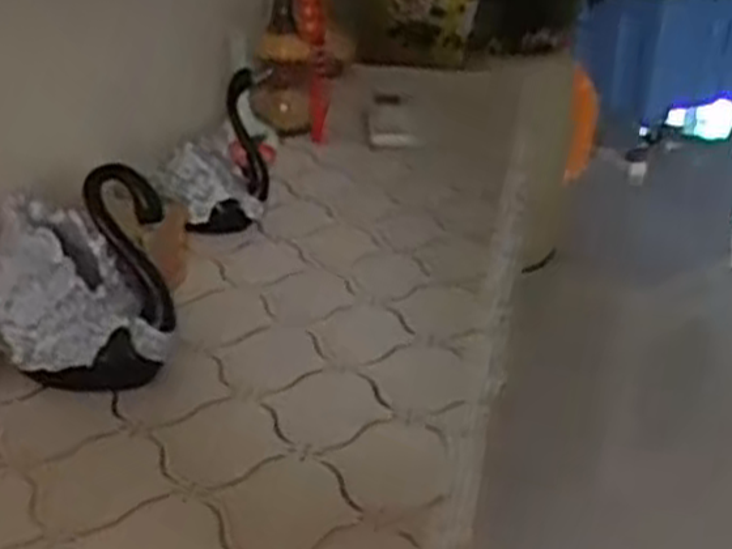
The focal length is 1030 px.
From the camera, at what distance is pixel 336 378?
2.282 feet

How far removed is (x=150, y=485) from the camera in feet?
1.841

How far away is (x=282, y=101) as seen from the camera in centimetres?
116.1

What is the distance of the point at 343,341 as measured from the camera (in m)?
0.745

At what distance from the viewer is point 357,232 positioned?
97.4 centimetres

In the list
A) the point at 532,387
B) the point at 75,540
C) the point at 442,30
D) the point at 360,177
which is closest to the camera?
the point at 75,540

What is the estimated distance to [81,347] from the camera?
63.9 cm

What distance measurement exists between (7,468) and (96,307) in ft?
0.381

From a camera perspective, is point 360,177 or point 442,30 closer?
point 360,177

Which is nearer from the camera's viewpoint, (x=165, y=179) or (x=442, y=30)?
(x=165, y=179)

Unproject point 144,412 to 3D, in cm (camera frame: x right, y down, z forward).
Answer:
(-13.6, 8.5, 63.2)

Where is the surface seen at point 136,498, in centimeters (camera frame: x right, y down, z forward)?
(-12.3, 12.0, 55.0)

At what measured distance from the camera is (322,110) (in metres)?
1.214

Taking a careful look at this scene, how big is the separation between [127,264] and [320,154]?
0.518 m

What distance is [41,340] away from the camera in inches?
24.96

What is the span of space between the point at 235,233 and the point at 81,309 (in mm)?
284

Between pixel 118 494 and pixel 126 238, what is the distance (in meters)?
0.165

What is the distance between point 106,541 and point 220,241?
0.408m

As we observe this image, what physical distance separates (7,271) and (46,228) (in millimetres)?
35

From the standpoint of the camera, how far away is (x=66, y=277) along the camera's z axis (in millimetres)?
629

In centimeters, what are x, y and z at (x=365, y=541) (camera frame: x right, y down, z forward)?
(0.0, 14.2, 54.7)

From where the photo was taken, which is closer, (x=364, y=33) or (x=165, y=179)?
(x=165, y=179)

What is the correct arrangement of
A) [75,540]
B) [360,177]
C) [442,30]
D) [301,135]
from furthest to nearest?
[442,30], [301,135], [360,177], [75,540]
